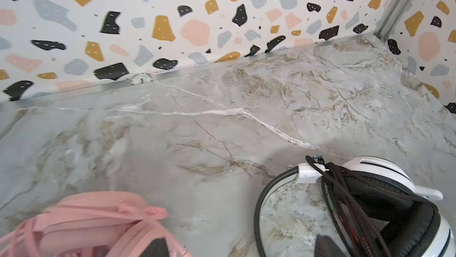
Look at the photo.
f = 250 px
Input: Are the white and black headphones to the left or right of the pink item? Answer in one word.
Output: Right
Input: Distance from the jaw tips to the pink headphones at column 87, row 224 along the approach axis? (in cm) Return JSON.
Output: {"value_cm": 10.8}
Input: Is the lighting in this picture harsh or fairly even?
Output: The lighting looks fairly soft and even across the scene.
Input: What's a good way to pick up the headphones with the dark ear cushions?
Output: Grip them gently by a firm part and keep the cable clear so it doesn't snag.
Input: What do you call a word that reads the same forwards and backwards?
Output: A palindrome
